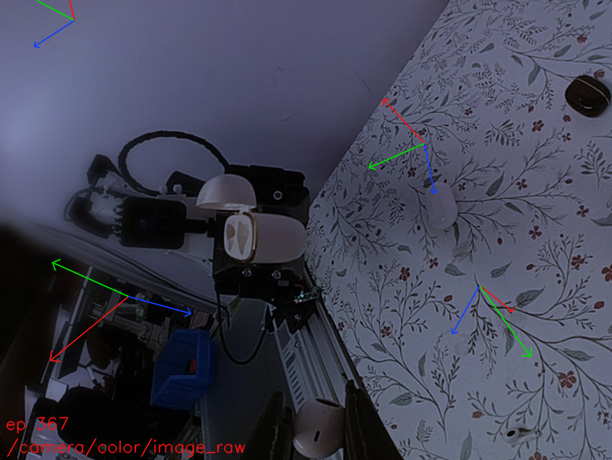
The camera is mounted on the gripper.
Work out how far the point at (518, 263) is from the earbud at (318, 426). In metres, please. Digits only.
0.298
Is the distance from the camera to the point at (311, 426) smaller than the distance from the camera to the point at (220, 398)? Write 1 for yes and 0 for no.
1
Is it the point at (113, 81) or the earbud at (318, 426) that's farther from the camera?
point at (113, 81)
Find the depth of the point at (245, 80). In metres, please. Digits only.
0.663
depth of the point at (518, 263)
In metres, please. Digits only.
0.294
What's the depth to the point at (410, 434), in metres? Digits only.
0.309
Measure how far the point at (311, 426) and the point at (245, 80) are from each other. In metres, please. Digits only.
0.697
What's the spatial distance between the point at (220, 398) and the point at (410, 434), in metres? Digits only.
0.543
